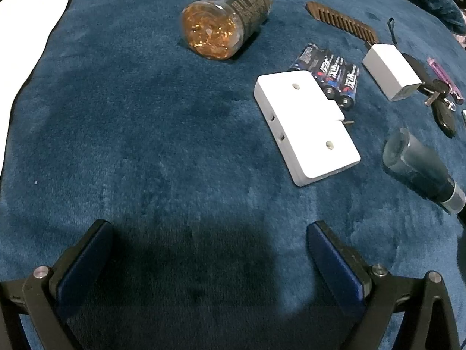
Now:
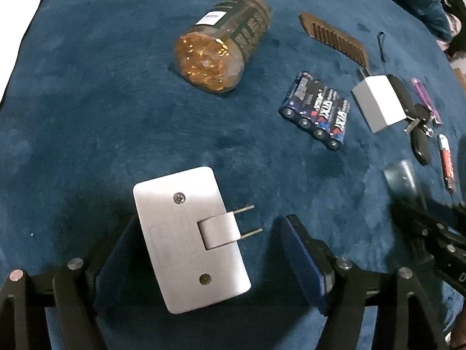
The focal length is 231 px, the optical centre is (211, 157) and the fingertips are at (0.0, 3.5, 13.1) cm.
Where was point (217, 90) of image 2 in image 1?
[223, 58]
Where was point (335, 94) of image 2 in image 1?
[343, 60]
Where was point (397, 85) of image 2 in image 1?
[412, 61]
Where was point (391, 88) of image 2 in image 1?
[402, 56]
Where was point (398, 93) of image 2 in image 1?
[413, 65]
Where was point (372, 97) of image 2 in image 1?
[382, 63]
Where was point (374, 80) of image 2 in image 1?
[382, 48]
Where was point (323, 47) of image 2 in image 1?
[329, 27]
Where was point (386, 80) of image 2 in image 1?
[395, 49]
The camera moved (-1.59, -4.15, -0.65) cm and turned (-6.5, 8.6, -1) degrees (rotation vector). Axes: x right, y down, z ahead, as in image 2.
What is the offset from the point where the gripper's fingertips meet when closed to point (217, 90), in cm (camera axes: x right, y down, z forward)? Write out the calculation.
Same point in image 1: (223, 58)
Lens distortion: too large to triangulate
Depth by eye ≈ 14.0 cm
Right of the camera = (x - centre x) × depth / focal length = (217 - 211) × 14.0 / 231 = 0.4 cm
Down from the camera = (y - centre y) × depth / focal length = (90 - 157) × 14.0 / 231 = -4.1 cm
Offset = (right, down, depth) - fingertips = (0.4, -4.1, 14.0) - (0.0, 3.5, 13.1) = (0.4, -7.6, 0.9) cm
Between the fingers? no
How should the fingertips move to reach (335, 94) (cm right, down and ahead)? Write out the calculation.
Same point in image 1: (343, 60)
Lens distortion: too large to triangulate
Depth by eye ≈ 15.8 cm
Right of the camera ≈ 9.8 cm
Down from the camera ≈ -5.0 cm
Offset = (right, down, depth) - fingertips = (9.8, -5.0, 15.8) - (0.0, 3.5, 13.1) = (9.8, -8.5, 2.7) cm
Between the fingers? no
